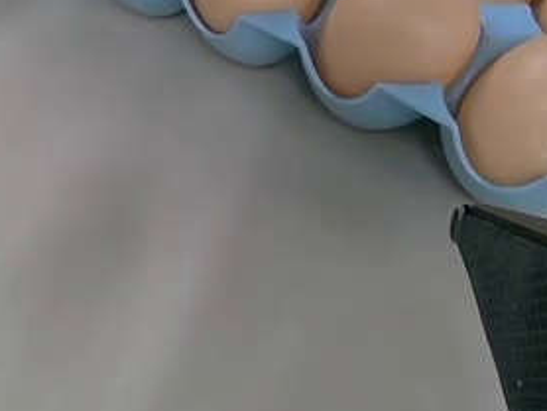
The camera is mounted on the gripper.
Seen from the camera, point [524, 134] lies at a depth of 196 millimetres.
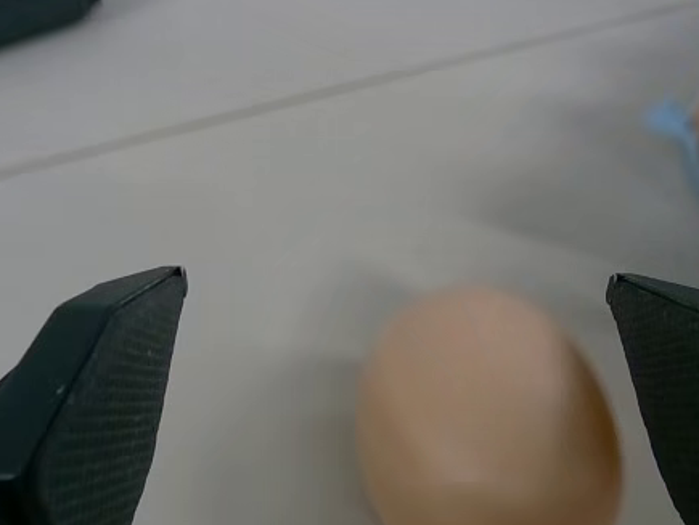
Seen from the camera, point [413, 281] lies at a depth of 157 millimetres.
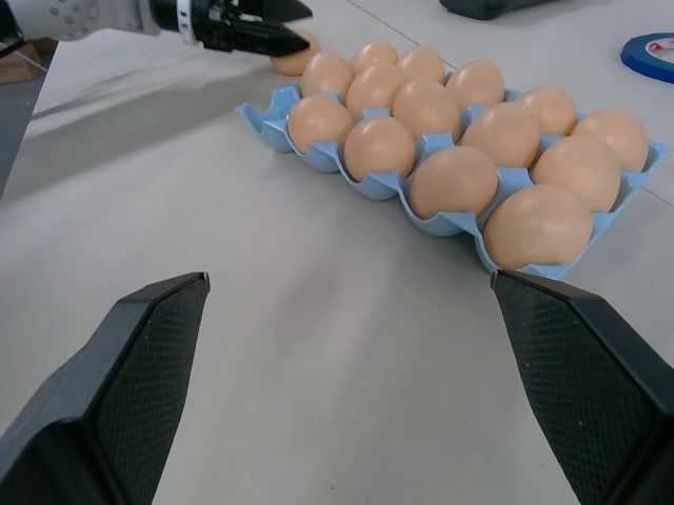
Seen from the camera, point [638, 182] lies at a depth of 210 millimetres.
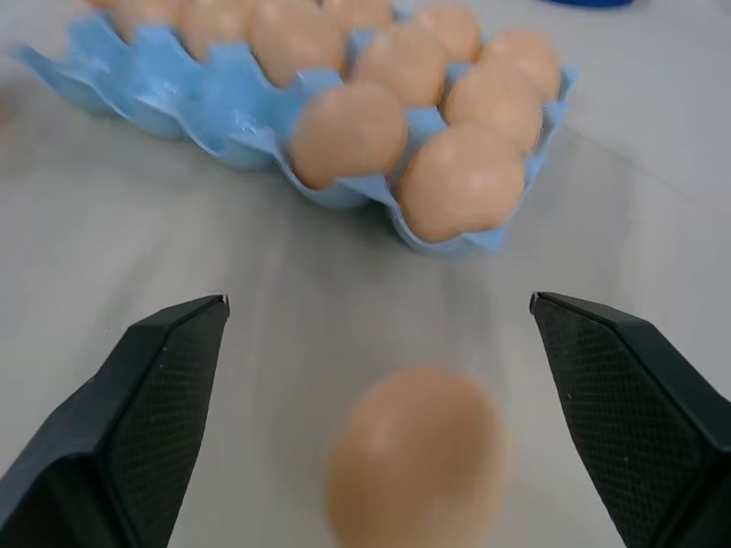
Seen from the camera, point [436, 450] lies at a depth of 98 millimetres.
